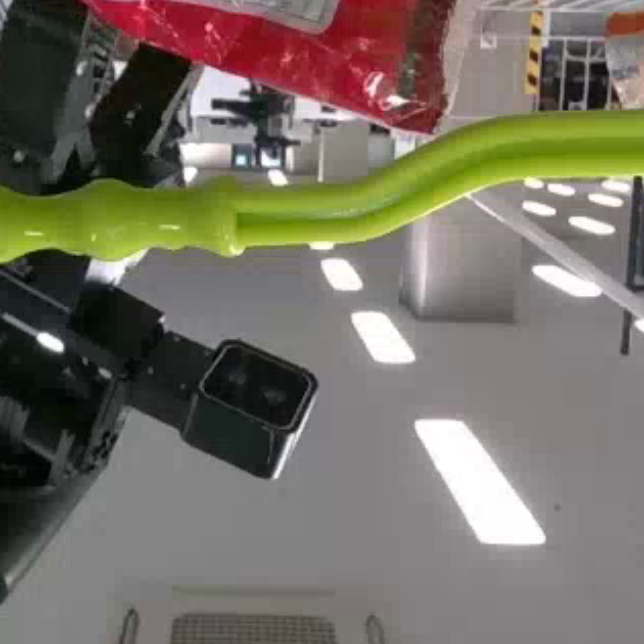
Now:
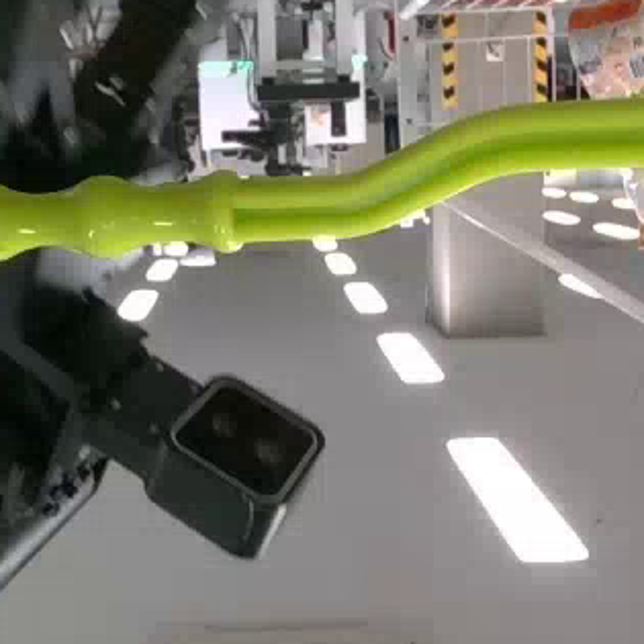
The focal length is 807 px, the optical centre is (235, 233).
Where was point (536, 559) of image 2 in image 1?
[495, 540]
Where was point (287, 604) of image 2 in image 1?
[251, 570]
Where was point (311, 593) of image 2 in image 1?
[276, 561]
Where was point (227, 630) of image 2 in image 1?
[192, 592]
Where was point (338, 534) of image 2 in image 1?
[304, 505]
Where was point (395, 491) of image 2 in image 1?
[362, 467]
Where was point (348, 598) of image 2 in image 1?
[312, 567]
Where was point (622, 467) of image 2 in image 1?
[583, 456]
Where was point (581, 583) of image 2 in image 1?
[539, 566]
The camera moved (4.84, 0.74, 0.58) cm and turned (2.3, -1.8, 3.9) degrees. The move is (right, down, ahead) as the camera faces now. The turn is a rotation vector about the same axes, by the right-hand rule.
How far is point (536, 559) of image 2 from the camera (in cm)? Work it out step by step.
Same point in image 1: (495, 540)
Lens distortion: small
With the camera's turn undone = (495, 540) rotated by (-2.3, 1.8, -3.9) degrees = (550, 561)
Parallax in x = 550 − 536 = 14 px
Pixels from centre = 550 − 235 = 315 px
Depth = (focal length × move right − pixels from centre × move ahead) / parallax = (807 × 4.84 − 315 × 0.58) / 14 = (3905.88 − 182.7) / 14 = 3723.18 / 14 = 265.9 cm
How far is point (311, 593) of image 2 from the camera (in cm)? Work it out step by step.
Same point in image 1: (276, 561)
Lens distortion: small
With the camera's turn undone = (276, 561) rotated by (-2.3, 1.8, -3.9) degrees = (326, 596)
Parallax in x = 326 − 311 = 15 px
Pixels from centre = 326 − 235 = 91 px
Depth = (focal length × move right − pixels from centre × move ahead) / parallax = (807 × 4.84 − 91 × 0.58) / 15 = (3905.88 − 52.78) / 15 = 3853.1 / 15 = 256.9 cm
